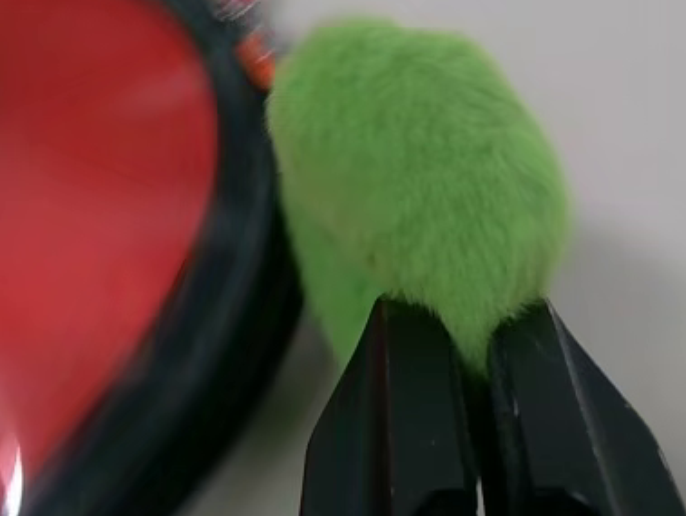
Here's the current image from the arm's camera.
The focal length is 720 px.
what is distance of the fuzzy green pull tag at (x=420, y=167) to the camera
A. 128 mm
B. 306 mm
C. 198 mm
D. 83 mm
D
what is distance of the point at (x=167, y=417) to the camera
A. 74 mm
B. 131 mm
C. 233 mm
B
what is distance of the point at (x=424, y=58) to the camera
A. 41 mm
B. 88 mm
B
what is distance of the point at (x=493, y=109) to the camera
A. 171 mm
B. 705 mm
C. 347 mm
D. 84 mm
D
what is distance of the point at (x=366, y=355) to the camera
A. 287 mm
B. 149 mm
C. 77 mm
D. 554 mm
C
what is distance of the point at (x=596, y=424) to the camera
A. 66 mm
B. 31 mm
A
